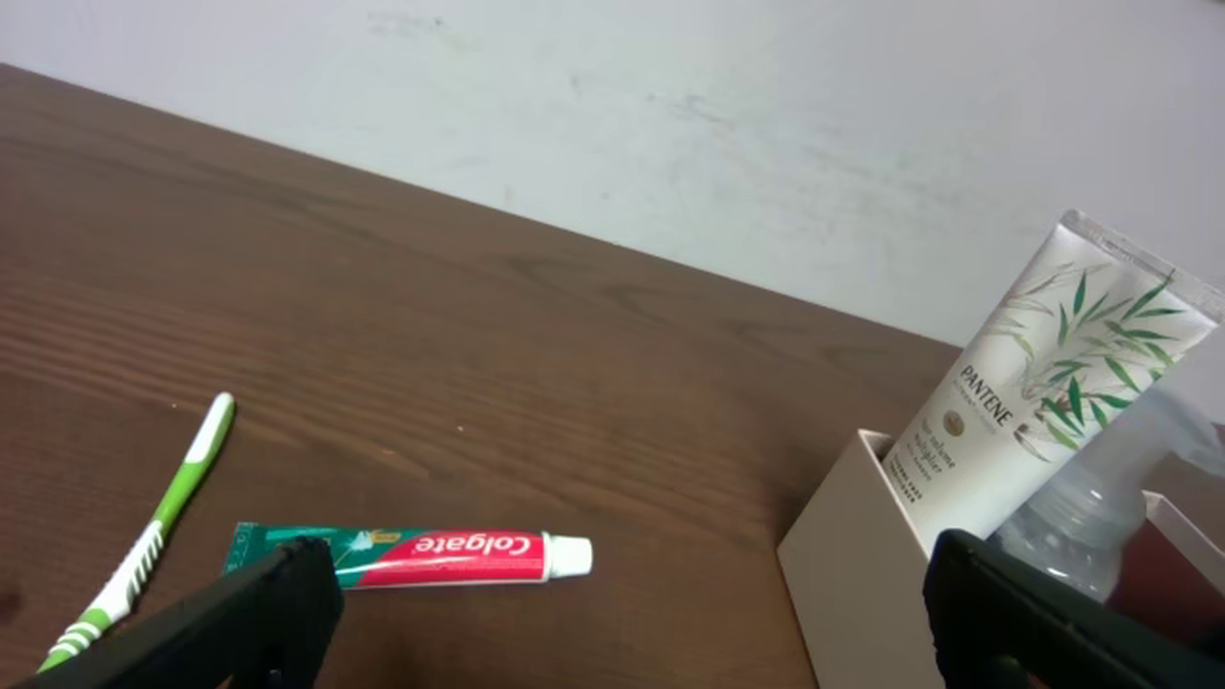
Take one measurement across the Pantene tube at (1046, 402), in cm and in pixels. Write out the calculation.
Physical span ≈ 5.4 cm
Endpoints: (969, 344), (1092, 436)
Span in the image = √((1092 − 969)² + (436 − 344)²) = 154 px
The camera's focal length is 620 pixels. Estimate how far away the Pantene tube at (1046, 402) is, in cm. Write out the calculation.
Distance from the camera = focal length × physical span ÷ span in the image = 620 × 5.4 ÷ 154 = 21.7 cm
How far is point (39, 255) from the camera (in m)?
0.354
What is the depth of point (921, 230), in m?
0.610
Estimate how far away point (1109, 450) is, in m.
0.231
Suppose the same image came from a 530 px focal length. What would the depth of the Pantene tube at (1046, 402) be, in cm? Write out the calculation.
Distance from the camera = focal length × physical span ÷ span in the image = 530 × 5.4 ÷ 154 = 18.6 cm
